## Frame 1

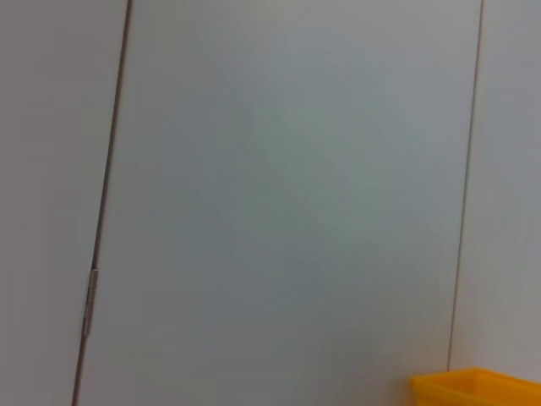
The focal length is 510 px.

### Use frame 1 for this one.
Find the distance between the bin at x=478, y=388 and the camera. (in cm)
~59.1 centimetres

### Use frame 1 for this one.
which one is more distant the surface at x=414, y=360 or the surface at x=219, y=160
the surface at x=414, y=360

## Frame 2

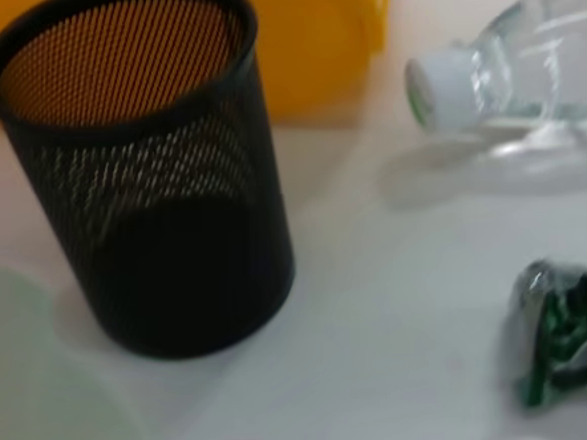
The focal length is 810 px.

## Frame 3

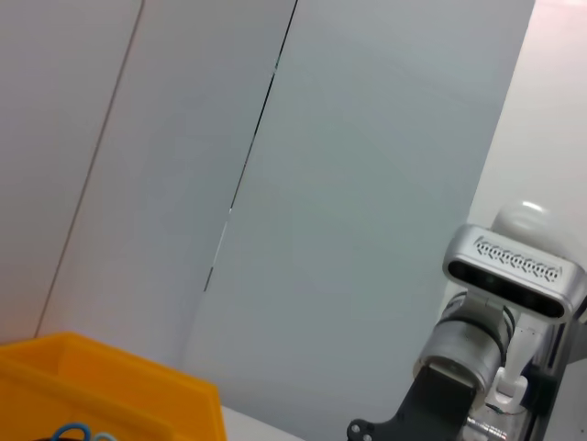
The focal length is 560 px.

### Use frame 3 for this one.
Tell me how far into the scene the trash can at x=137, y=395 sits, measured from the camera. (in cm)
~60.6 centimetres

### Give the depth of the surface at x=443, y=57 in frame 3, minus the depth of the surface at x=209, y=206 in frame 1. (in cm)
56.1 centimetres

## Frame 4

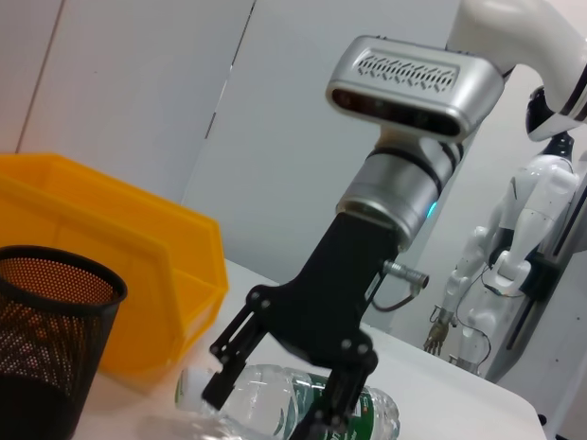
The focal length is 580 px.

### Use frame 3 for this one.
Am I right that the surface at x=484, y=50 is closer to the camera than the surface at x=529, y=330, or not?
yes

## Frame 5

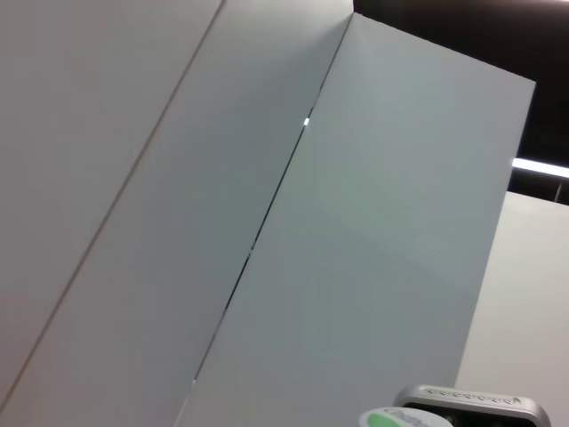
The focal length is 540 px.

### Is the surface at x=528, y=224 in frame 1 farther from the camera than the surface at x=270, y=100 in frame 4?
no

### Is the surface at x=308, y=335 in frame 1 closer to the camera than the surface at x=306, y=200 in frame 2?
no

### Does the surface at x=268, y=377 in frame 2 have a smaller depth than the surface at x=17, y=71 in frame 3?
yes

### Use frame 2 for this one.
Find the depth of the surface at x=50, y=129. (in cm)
~21.3 centimetres

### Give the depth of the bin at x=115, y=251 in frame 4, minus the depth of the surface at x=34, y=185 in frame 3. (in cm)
-7.2 centimetres

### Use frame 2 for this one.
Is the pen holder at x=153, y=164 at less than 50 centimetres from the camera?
yes

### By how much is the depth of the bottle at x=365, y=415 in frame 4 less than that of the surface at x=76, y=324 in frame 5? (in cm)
9.3 centimetres

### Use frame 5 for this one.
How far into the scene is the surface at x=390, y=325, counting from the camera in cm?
~91.6 centimetres

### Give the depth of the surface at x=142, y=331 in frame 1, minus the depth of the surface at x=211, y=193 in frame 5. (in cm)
-35.4 centimetres

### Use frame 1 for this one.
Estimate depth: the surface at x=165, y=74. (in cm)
~38.8 centimetres

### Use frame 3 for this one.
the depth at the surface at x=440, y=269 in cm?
~97.2 centimetres

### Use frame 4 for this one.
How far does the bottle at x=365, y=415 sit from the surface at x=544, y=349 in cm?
~181.3 centimetres

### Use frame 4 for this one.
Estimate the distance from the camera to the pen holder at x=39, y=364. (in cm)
~33.1 centimetres

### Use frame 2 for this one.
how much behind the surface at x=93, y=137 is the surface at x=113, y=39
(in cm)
~6.2 centimetres

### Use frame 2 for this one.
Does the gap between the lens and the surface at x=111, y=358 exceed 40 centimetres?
no

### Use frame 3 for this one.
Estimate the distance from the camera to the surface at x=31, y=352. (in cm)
~56.1 centimetres

